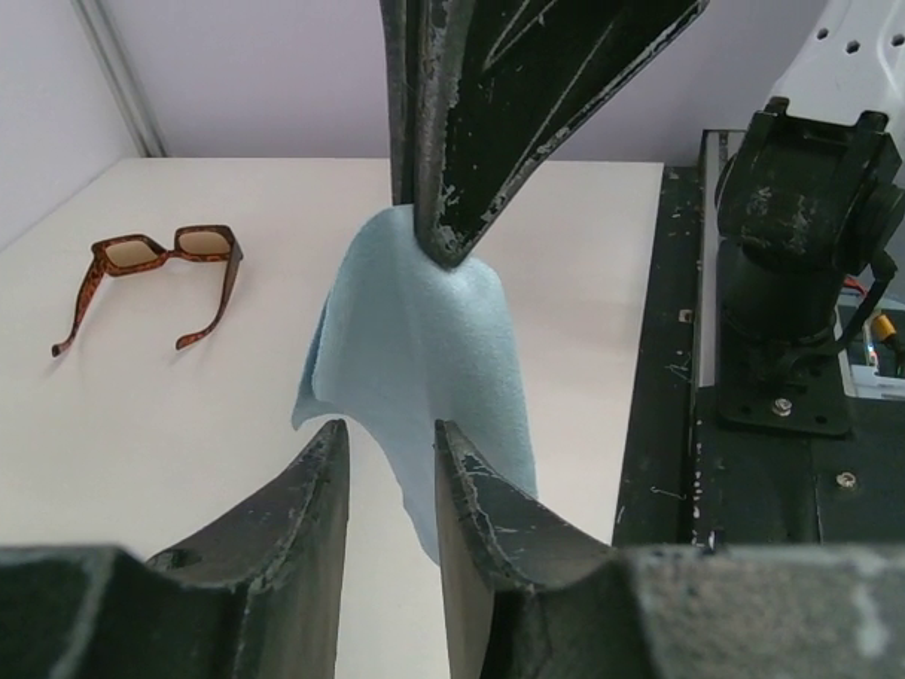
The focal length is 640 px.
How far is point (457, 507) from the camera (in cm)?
9.6
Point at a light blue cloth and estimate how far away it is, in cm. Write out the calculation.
Location: (414, 346)
Opposite edges: (332, 290), (534, 484)
Size in the image = √((534 − 332)² + (484 − 290)²) = 280 px
True size ≈ 6.6 cm
Distance from the camera = focal length × true size ÷ size in the image = 640 × 6.6 ÷ 280 = 15.1 cm
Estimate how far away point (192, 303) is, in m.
0.586
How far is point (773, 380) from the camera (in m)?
0.394
